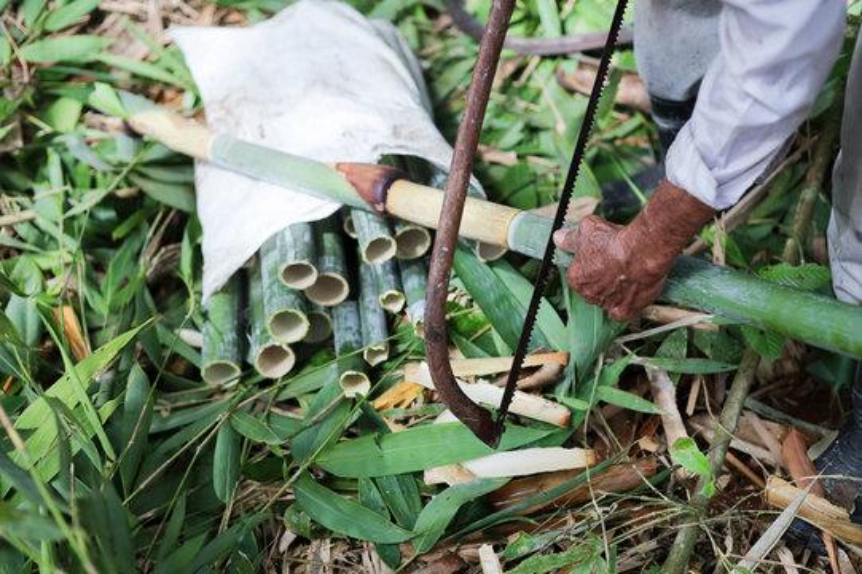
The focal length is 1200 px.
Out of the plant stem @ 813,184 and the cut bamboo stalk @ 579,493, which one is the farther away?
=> The plant stem is more distant.
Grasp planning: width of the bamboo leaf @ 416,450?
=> My estimate is 4.2 cm.
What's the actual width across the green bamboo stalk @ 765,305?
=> Around 4.2 cm, I'd say.
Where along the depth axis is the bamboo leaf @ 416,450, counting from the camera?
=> I'd estimate 119.9 cm.
